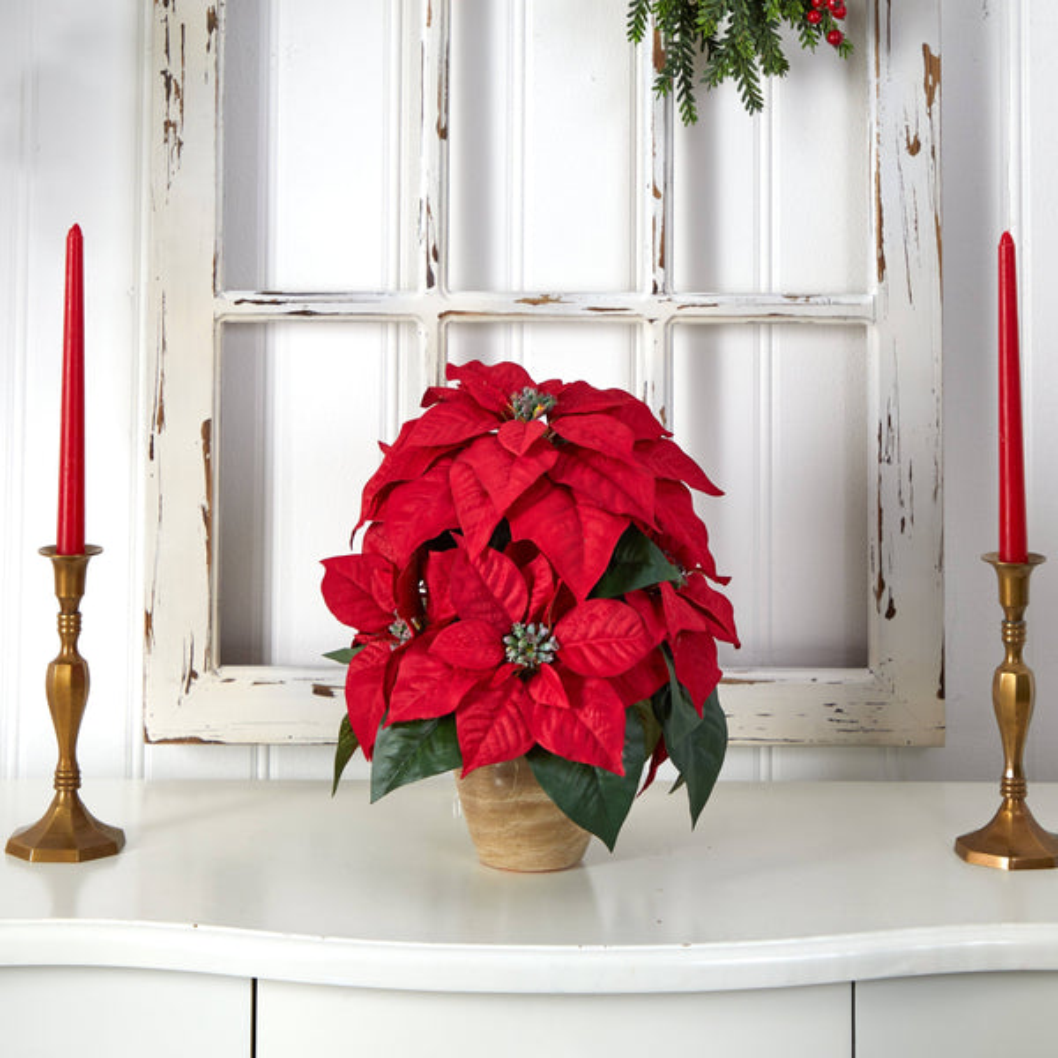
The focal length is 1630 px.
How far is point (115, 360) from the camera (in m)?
1.502
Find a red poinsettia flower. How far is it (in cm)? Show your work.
Position in the image: (535, 595)
Endpoints: (471, 365), (609, 841)
Size in pixels = √((609 - 471)² + (841 - 365)²) = 496 px
Actual size ≈ 34.6 cm
Depth = focal length × actual size / size in pixels = 1630 × 34.6 / 496 = 113.7 cm
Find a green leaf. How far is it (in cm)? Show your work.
Position in the image: (693, 741)
Endpoints: (670, 669), (697, 820)
Size in pixels = √((697 - 670)² + (820 - 669)²) = 153 px
Actual size ≈ 11.1 cm
Depth = focal length × actual size / size in pixels = 1630 × 11.1 / 153 = 118.3 cm
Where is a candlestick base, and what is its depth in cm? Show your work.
Position in the image: (1013, 722)
Endpoints: (1009, 870), (1016, 563)
Size in pixels = √((1016 - 1009)² + (870 - 563)²) = 307 px
Actual size ≈ 23.1 cm
Depth = focal length × actual size / size in pixels = 1630 × 23.1 / 307 = 122.6 cm
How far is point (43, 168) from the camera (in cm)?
149.8
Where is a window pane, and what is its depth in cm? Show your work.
Position in the image: (295, 475)
Endpoints: (256, 662), (327, 323)
Size in pixels = √((327 - 256)² + (662 - 323)²) = 346 px
Actual size ≈ 31.9 cm
Depth = focal length × actual size / size in pixels = 1630 × 31.9 / 346 = 150.3 cm
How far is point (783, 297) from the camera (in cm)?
147.7
